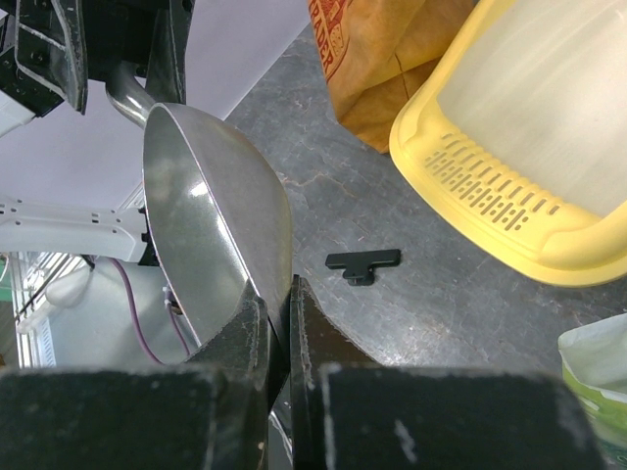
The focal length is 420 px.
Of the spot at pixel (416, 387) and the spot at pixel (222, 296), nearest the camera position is the spot at pixel (416, 387).
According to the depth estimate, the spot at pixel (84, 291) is 0.870 meters from the camera.
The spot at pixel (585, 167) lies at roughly 0.455 meters from the camera.
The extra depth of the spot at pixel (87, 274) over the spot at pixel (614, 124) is 0.432 meters.
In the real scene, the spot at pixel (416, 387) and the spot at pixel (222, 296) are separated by 0.159 meters, point to point.
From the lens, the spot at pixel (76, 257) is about 0.928 meters away.
